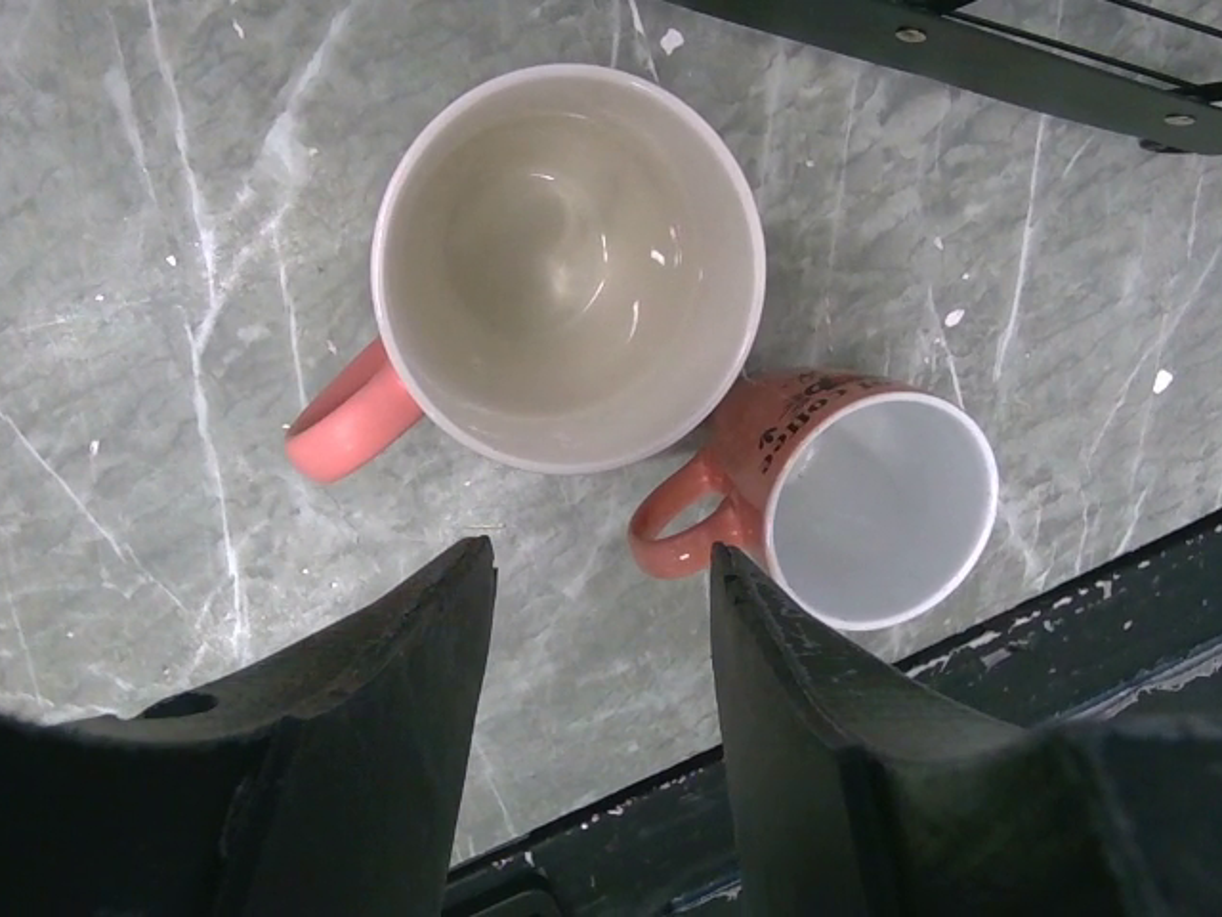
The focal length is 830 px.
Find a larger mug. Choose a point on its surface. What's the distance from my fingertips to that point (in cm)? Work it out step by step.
Where the fingertips would meet: pixel (599, 560), depth ≈ 14.9 cm
Larger mug: pixel (571, 239), depth ≈ 25.8 cm
Forward = object depth − fingertip depth = 25.8 − 14.9 = 10.9 cm
Right of the fingertips ≈ -1.3 cm
Down from the fingertips ≈ -8.7 cm
Total distance = √(forward² + right² + down²) = √(10.9² + (-1.3)² + (-8.7)²) = 14.0 cm
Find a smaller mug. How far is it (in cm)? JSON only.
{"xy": [846, 463], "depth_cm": 28.8}
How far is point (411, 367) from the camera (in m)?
0.168
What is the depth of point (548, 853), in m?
0.334
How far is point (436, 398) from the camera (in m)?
0.172
